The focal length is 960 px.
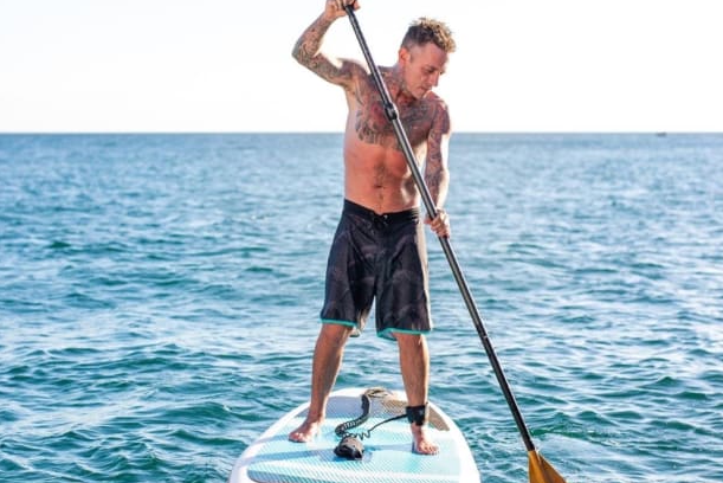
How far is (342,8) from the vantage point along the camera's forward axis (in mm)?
6735

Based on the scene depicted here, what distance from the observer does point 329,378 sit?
743 centimetres

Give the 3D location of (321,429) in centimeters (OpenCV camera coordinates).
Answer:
(-32, 151, 768)

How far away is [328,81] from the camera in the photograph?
7.10m

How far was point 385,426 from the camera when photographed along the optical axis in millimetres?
7885

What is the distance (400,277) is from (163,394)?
467 cm

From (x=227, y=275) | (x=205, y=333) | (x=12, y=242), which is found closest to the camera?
(x=205, y=333)

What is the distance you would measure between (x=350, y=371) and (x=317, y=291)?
5.81 metres

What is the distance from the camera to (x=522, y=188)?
5178 centimetres

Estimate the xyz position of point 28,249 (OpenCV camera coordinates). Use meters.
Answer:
(-8.63, 0.18, 24.37)

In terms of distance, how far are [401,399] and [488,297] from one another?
9.54m

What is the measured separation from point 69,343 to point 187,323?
214 centimetres

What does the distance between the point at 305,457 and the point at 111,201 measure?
35961 millimetres

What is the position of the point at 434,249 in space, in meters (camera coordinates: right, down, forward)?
(2.11, 0.23, 28.15)

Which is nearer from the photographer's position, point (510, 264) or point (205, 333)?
point (205, 333)

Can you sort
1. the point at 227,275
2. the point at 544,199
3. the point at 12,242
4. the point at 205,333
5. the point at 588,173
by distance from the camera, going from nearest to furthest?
the point at 205,333 → the point at 227,275 → the point at 12,242 → the point at 544,199 → the point at 588,173

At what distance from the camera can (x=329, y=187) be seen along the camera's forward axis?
172 feet

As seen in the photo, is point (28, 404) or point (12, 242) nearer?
point (28, 404)

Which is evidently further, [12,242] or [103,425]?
[12,242]

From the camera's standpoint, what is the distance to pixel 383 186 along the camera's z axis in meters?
7.22

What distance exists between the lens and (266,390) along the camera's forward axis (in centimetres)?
1118

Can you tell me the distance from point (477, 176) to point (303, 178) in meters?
11.3

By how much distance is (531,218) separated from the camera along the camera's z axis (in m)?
34.0
